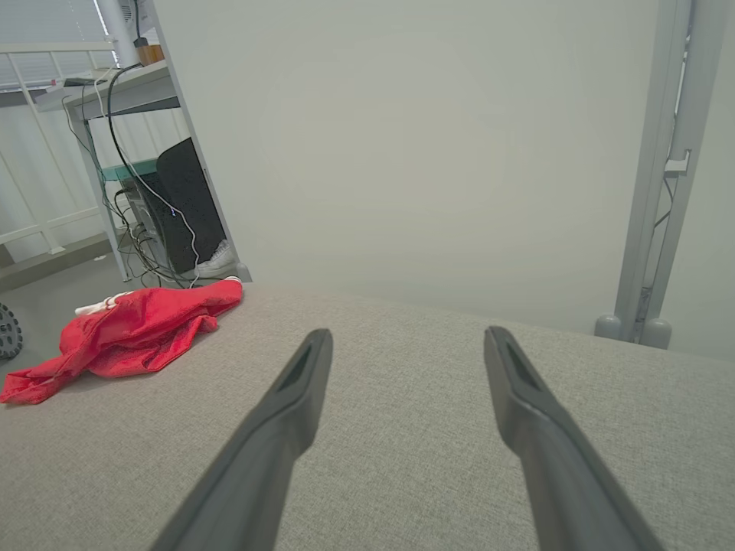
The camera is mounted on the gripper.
Please report the distance between the lens and the surface at (432, 387). Answer in cm. Tell me briefly.
Answer: Maybe 31.7 cm.
What's the camera depth reading for the surface at (359, 245), in cm? Answer in a sentence.
Answer: Its depth is about 86.3 cm.
Could you tell me how far apart the surface at (432, 387) and the surface at (359, 245) really are, in cm? Tell me briefly.
Answer: Best guess: 57.5 cm.
